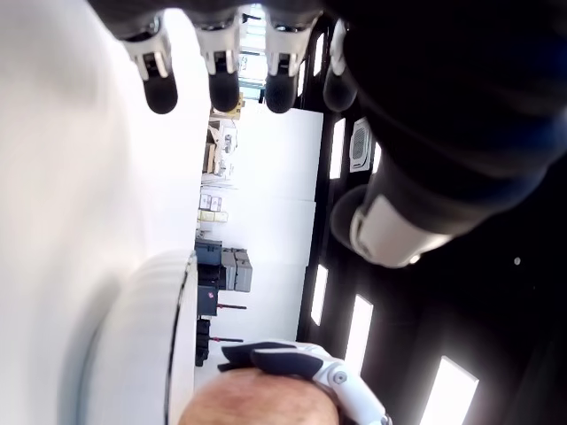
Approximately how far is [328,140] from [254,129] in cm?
77.3

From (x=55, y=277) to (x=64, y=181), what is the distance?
2.8cm

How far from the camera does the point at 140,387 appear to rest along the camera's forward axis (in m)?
0.086

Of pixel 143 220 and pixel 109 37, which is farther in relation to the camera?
pixel 143 220

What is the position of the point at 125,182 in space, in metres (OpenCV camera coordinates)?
(-0.075, -0.015, 0.165)

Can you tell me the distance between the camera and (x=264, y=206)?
12.532ft

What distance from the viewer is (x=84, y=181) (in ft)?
0.364

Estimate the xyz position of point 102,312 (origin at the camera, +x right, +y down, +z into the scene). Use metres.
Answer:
(-0.075, 0.042, 0.137)

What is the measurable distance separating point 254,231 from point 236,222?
0.671ft

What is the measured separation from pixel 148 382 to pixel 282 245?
3.822m

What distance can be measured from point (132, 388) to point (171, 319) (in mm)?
25

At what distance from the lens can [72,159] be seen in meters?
0.098

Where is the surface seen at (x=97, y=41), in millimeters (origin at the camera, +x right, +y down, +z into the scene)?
(-61, -57, 98)

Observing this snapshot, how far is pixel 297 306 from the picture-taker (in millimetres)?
4001

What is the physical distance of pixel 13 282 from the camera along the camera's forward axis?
0.066m

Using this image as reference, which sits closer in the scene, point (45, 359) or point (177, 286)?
point (45, 359)

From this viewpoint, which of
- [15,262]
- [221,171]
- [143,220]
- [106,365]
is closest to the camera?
[15,262]

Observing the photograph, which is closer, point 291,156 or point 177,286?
point 177,286

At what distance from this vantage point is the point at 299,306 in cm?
400.7

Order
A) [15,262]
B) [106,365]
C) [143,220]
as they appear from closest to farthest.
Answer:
[15,262]
[106,365]
[143,220]

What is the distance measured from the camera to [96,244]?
128 mm

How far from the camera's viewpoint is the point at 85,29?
0.282 ft
